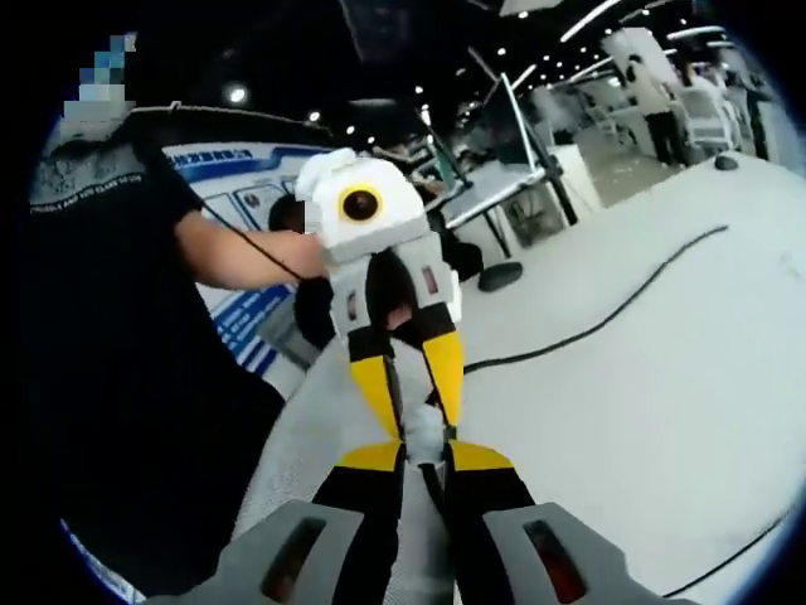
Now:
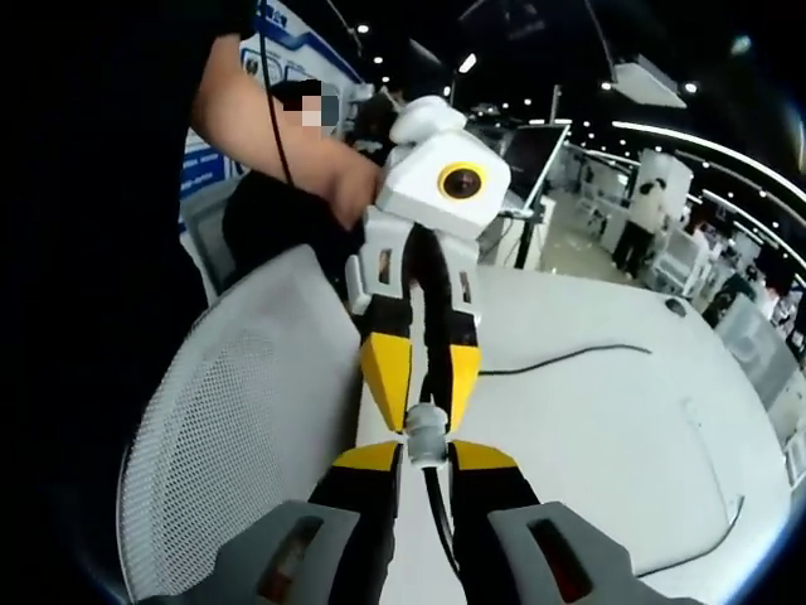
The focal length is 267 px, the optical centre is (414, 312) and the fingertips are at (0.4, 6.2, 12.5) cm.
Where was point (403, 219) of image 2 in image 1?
[359, 258]
